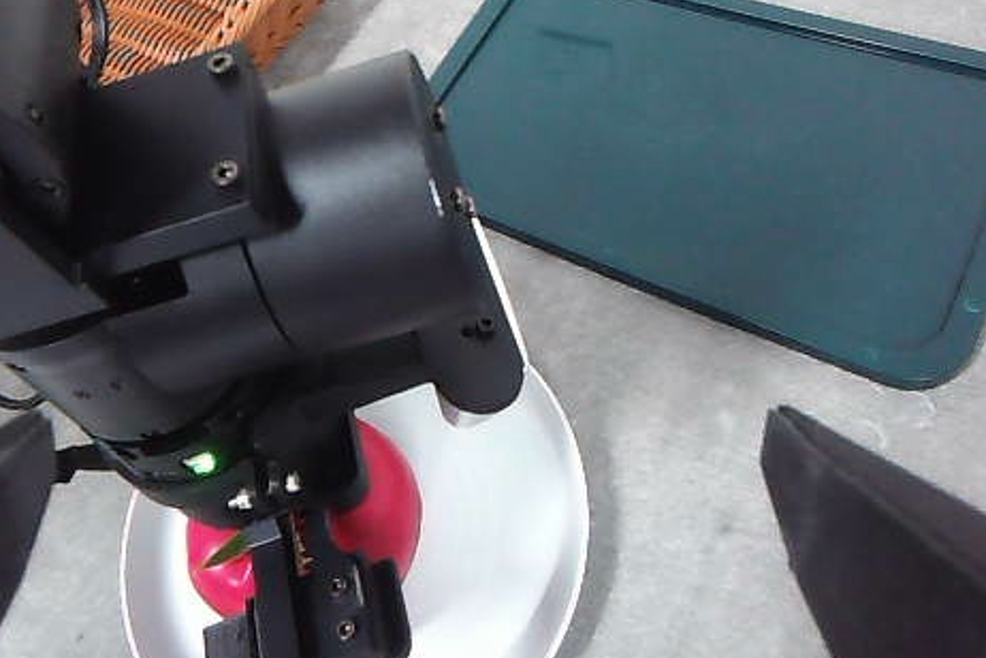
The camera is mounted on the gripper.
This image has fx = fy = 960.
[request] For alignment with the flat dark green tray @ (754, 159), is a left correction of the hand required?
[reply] No.
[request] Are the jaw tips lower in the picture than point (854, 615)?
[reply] No.
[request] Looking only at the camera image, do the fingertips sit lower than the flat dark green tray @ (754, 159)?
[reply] Yes.
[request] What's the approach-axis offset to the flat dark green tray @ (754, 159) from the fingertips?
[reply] 302 mm.
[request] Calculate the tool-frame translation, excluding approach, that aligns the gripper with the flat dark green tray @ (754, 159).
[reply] Right by 153 mm; down by 62 mm.
